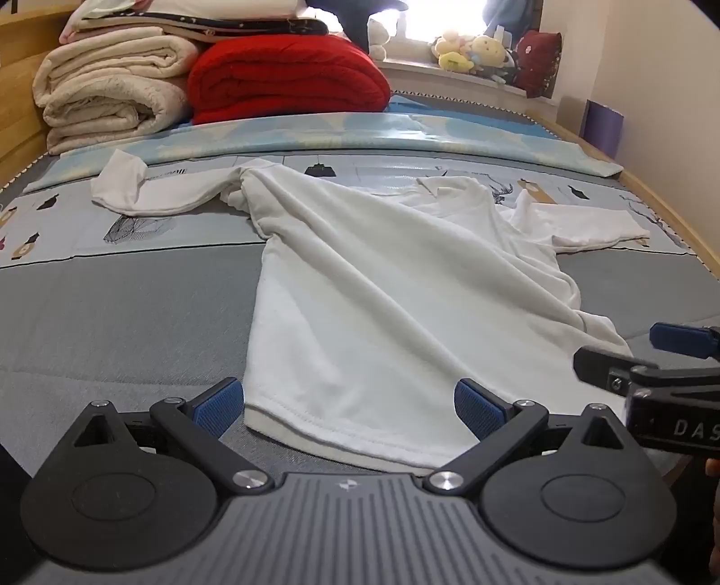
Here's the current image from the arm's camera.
Not the pixel distance, the real one: how far is the bed located at column 112, row 315 from the white long-sleeved shirt located at column 369, row 288?
Answer: 27.9 centimetres
How far does point column 502, row 116 lie from the point of view of this shot?
Answer: 113.2 centimetres
At what distance from the camera does the white long-sleeved shirt located at column 369, row 288 appear?
Answer: 33.8 centimetres
At what distance from the camera does the bed located at column 112, row 315 appear?
Answer: 29.4 centimetres
Does point column 357, row 223 or point column 492, row 306 sit farther from the camera?
Answer: Point column 357, row 223
What's the camera depth reading for point column 436, row 376?
Answer: 26.9 centimetres
How far is point column 66, row 278 away from point column 492, row 306?
Answer: 53.4 centimetres
Quick one: depth of point column 66, row 278?
Answer: 32.7 centimetres
